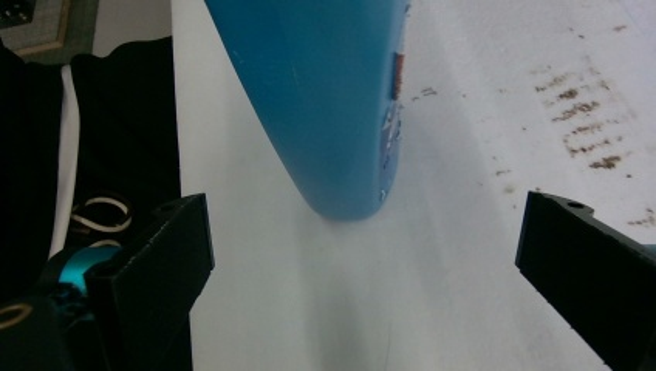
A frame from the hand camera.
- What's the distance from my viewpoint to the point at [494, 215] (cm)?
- 17.7 cm.
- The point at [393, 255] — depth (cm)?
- 17.6 cm.
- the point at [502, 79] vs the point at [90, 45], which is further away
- That would be the point at [90, 45].
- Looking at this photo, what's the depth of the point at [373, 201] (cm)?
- The depth is 15.9 cm.
